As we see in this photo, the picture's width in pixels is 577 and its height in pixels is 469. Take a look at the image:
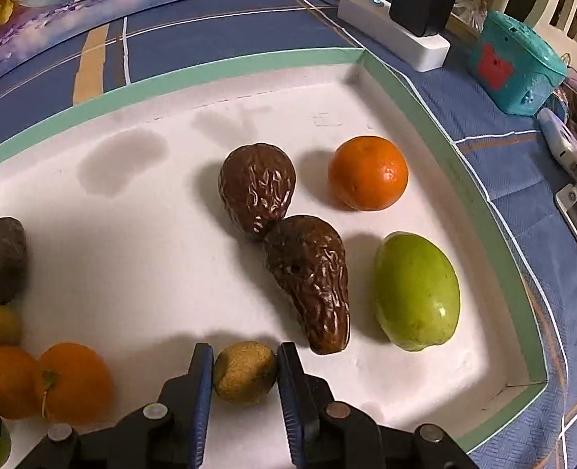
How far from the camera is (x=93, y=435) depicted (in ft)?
0.19

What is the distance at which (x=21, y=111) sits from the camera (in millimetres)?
190

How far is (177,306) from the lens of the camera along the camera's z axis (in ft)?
0.44

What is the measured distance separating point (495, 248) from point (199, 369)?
0.15m

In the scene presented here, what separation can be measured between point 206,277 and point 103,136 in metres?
0.12

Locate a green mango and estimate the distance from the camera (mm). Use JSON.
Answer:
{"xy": [416, 292], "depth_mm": 114}

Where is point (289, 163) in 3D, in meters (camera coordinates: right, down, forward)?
(0.001, -0.032, 0.141)

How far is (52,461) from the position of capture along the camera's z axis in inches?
1.63

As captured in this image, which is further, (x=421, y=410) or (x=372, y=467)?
(x=421, y=410)

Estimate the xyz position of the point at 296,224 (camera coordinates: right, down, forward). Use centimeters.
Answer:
(0.3, -0.4, 12.6)

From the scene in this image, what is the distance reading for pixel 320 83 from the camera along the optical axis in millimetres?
208

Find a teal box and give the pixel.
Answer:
[518, 62]

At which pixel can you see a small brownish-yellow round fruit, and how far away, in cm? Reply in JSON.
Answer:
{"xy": [245, 372], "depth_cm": 10.5}

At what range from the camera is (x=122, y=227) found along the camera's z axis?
0.15 metres

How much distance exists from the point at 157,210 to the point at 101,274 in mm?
44

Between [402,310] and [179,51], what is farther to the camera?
[179,51]

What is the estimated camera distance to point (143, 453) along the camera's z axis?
0.172 ft

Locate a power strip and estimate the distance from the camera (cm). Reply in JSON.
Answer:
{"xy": [391, 32], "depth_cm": 24.2}

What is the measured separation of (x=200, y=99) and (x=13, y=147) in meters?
0.13

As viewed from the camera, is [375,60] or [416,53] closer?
[375,60]

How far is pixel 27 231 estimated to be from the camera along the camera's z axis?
0.464ft
